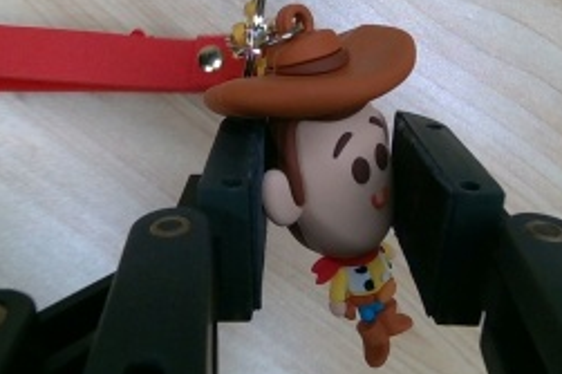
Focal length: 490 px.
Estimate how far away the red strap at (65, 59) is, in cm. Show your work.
Actual size ≈ 1.9 cm
Edges: (63, 90), (67, 30)
Size in the image = √((67 - 63)² + (90 - 30)²) = 60 px
Distance = focal length × actual size / size in the image = 490 × 1.9 / 60 = 15.5 cm
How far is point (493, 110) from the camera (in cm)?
19.2
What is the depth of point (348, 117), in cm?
9.5
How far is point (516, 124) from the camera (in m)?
0.194
